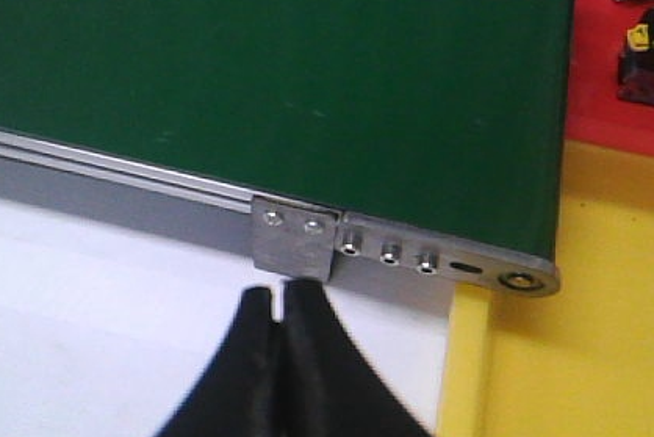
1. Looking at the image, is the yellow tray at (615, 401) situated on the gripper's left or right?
Easy: right.
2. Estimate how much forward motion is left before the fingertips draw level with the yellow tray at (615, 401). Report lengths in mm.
Close to 159 mm.
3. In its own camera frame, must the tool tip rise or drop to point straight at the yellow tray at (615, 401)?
Camera frame says down.
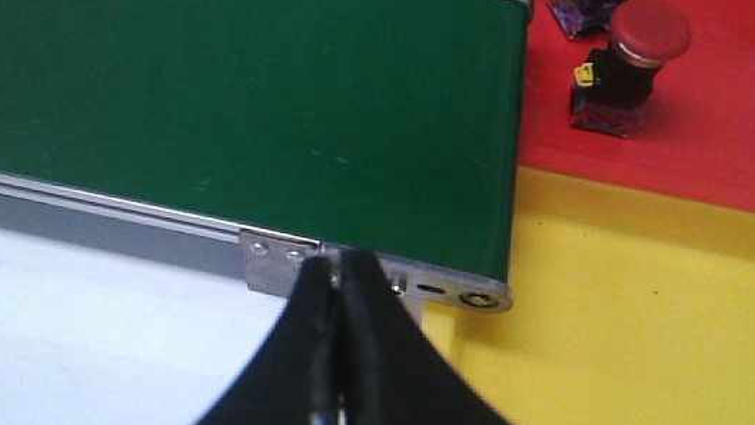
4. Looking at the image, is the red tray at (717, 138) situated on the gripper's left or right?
Easy: right.
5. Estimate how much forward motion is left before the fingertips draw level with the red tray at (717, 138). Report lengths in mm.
Close to 274 mm.
